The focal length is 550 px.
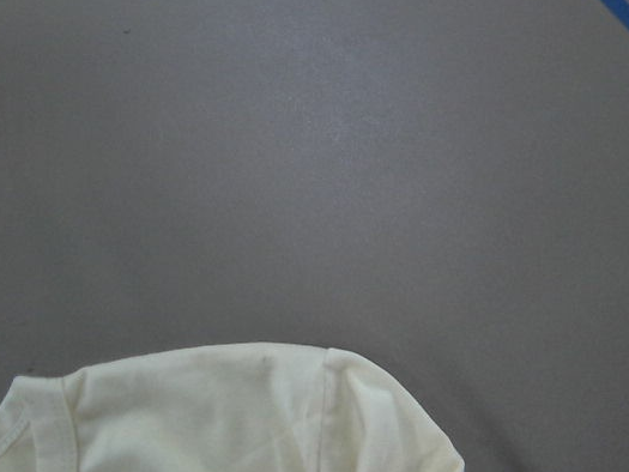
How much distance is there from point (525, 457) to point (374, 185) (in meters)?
0.131

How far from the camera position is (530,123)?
256 mm

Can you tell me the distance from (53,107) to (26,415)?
6.01 inches

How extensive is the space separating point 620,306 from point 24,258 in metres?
0.269

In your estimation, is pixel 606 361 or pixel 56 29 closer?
pixel 606 361

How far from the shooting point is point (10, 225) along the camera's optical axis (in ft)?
0.900

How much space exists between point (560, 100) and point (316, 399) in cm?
17.8

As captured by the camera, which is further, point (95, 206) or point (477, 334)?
point (95, 206)

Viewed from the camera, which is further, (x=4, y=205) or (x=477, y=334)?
(x=4, y=205)

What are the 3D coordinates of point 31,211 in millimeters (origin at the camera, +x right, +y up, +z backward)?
(-138, 12, -275)

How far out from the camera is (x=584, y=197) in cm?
24.3

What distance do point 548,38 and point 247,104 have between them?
15.2cm

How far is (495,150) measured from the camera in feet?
0.836

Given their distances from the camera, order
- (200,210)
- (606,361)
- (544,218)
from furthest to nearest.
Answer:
(200,210) → (544,218) → (606,361)

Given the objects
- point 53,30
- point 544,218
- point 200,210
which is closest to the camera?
point 544,218

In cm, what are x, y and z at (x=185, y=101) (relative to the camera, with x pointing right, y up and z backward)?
(-6.5, 6.8, -28.3)

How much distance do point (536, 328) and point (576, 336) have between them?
0.65 inches

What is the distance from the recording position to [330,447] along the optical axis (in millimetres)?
225

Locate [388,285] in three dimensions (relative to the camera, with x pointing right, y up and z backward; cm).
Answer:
(3.3, -2.2, -24.3)

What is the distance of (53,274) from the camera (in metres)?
0.264

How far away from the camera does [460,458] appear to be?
0.695 feet

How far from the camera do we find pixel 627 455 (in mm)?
211

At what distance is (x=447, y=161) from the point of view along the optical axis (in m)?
0.256
